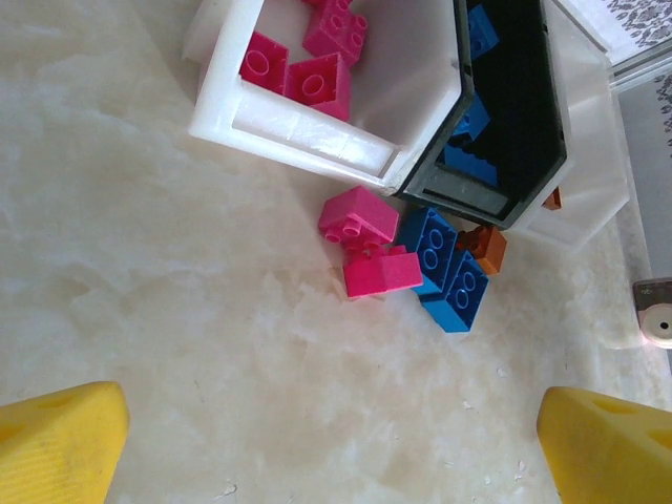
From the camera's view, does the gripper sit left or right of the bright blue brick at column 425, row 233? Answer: left
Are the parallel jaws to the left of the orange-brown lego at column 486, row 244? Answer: Yes
